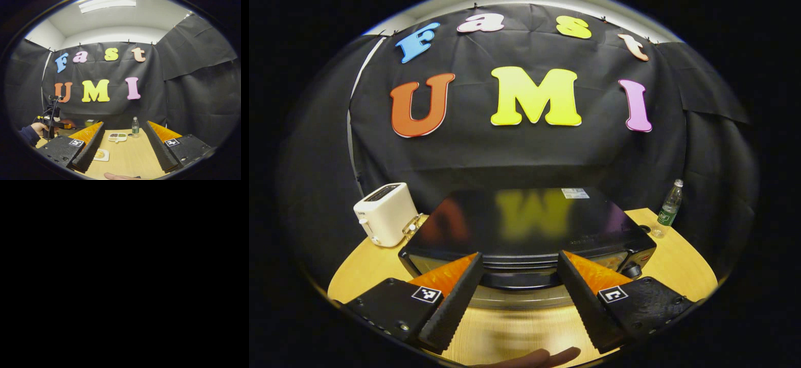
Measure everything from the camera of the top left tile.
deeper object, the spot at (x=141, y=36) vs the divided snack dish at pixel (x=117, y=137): the spot at (x=141, y=36)
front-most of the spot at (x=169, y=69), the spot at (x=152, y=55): the spot at (x=169, y=69)
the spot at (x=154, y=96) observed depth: 94.6 centimetres
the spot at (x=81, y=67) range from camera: 97.4 centimetres
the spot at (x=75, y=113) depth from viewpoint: 86.2 centimetres
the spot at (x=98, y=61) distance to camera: 102.6 centimetres
